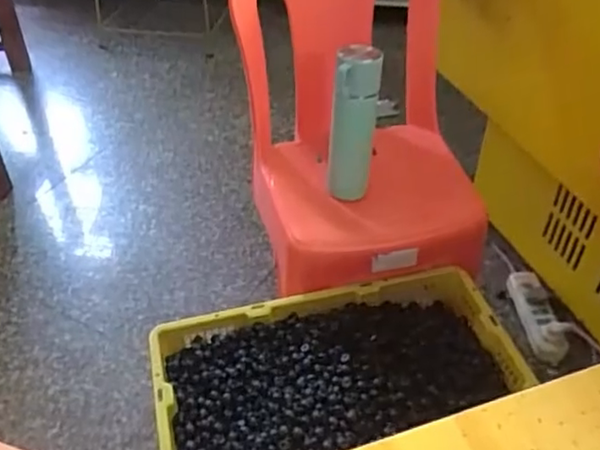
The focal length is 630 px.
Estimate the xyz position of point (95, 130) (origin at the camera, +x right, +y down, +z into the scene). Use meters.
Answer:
(-0.543, -0.250, 1.650)

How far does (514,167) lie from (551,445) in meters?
0.904

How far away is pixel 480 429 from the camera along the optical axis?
0.442 meters

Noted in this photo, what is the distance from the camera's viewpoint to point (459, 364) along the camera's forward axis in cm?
84.3

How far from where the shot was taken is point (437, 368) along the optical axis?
0.838m

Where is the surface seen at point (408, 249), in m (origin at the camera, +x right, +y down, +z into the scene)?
(0.156, 0.036, 0.904)

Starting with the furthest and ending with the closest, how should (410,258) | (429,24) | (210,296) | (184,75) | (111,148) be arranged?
(184,75)
(111,148)
(210,296)
(429,24)
(410,258)

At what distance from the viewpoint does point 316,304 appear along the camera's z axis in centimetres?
91.7

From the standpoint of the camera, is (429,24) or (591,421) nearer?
(591,421)

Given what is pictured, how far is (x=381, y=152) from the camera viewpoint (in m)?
1.085

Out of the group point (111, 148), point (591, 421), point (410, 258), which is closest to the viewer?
point (591, 421)

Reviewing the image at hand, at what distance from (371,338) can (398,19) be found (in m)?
1.320

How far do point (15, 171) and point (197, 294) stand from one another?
2.332 ft

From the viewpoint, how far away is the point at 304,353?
2.852ft

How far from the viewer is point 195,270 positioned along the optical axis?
50.43 inches

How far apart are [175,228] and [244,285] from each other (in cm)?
25.1

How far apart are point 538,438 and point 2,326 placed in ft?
3.397

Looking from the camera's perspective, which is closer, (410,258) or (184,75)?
(410,258)

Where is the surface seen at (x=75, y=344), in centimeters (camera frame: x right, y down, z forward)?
(-41.1, 22.0, 115.4)

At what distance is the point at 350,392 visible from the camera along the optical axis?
2.670ft

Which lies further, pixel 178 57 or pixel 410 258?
pixel 178 57

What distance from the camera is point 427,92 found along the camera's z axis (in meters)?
1.260

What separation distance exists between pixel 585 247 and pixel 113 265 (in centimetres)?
91.2
